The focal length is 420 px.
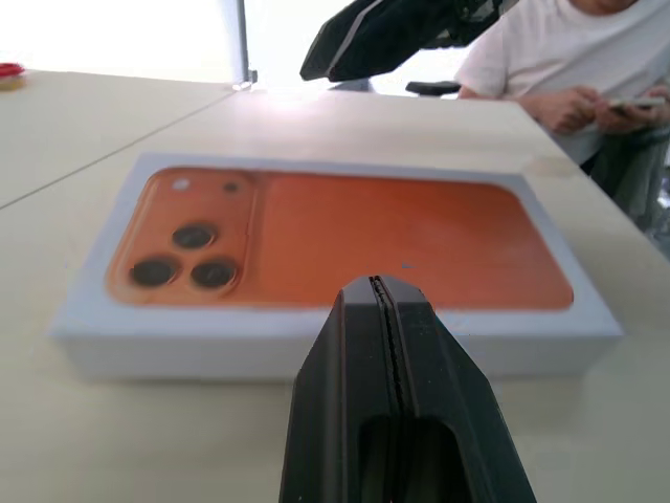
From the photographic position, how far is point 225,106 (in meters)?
0.484

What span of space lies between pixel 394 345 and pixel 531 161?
386 millimetres

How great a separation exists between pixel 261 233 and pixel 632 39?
1.025 m

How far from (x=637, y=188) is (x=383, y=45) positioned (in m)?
0.947

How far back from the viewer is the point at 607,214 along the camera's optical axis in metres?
0.304

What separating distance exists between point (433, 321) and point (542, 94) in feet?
3.211

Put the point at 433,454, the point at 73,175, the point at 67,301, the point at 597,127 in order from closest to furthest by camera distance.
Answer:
the point at 433,454 < the point at 67,301 < the point at 73,175 < the point at 597,127

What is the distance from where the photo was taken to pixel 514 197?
213mm

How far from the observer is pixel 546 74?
0.871 metres

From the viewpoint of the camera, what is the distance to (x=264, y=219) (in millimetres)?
176

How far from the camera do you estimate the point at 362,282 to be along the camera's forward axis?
0.293ft

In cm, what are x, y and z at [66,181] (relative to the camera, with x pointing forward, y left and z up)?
(30.6, 20.2, 5.4)

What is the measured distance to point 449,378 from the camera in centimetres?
6.2

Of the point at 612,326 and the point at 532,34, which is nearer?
the point at 612,326

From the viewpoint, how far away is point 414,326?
0.071 m

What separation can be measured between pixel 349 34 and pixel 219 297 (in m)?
0.119

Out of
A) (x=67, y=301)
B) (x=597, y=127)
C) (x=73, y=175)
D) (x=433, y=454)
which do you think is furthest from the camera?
(x=597, y=127)

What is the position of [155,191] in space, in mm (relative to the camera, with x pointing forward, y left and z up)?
(187, 82, 29)

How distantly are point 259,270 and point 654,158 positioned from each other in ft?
3.339

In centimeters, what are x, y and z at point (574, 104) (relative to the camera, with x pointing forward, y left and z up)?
(83.6, -48.8, 30.7)

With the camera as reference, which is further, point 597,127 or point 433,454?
point 597,127

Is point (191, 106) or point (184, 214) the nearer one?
point (184, 214)

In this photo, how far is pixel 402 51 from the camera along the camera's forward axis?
0.588 ft
